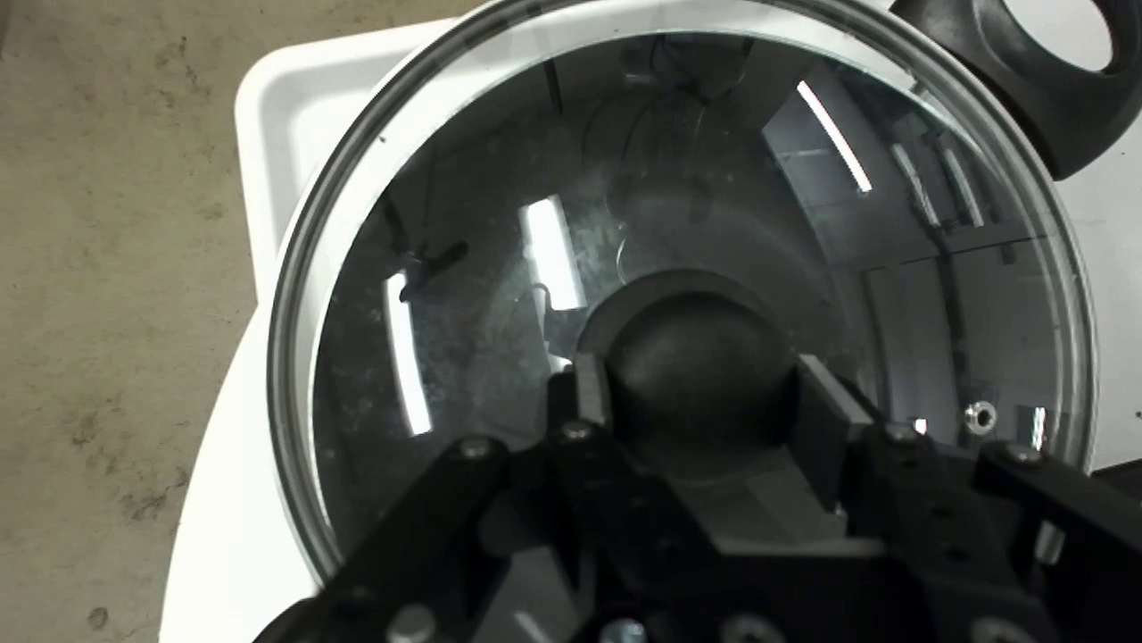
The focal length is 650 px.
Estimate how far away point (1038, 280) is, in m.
0.198
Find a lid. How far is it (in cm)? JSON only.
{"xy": [747, 146], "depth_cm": 21.4}
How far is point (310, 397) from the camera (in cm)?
20.7
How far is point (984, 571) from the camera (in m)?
0.084
